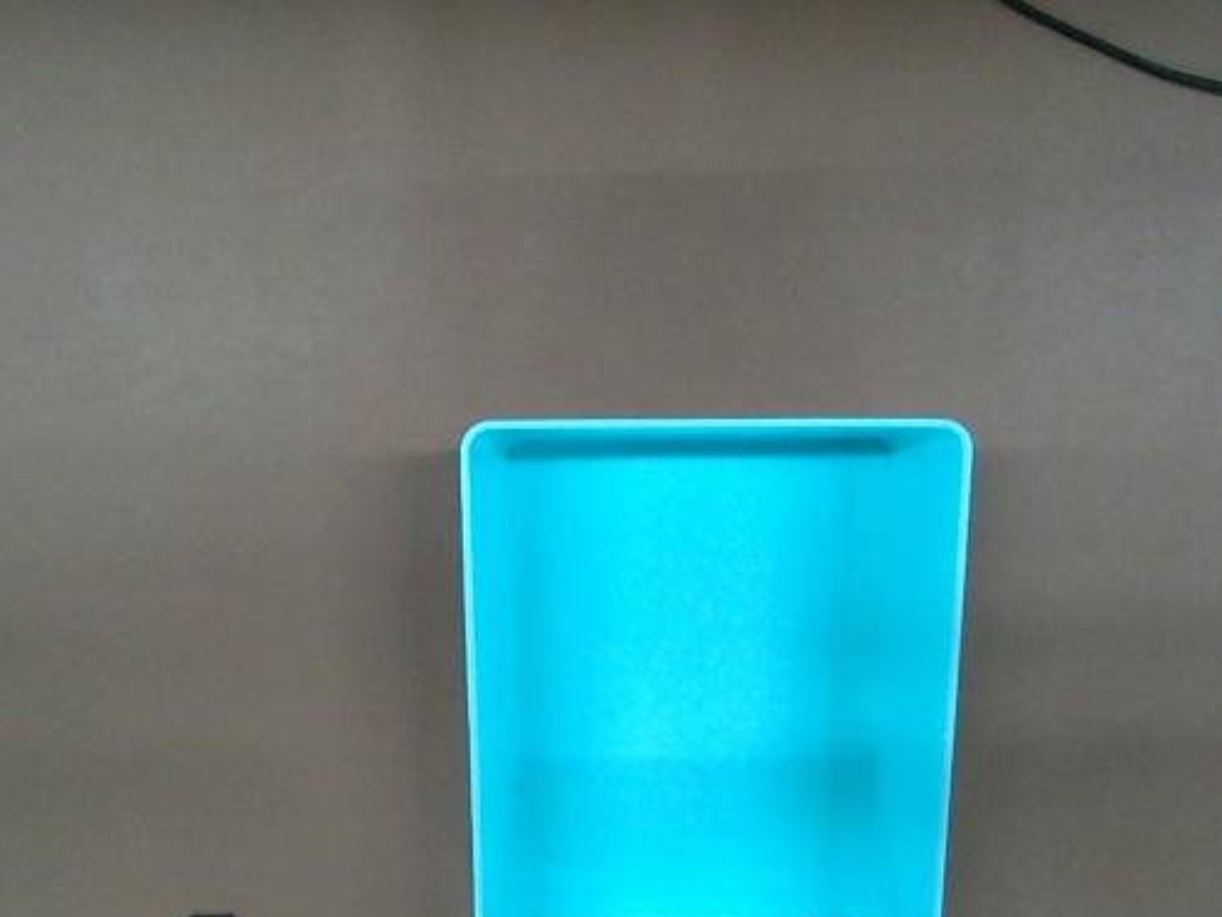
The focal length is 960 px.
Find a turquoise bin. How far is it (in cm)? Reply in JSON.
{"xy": [713, 605], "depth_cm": 55.9}
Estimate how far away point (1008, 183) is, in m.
0.52
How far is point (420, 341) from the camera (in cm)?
54.3
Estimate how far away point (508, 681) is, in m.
0.55
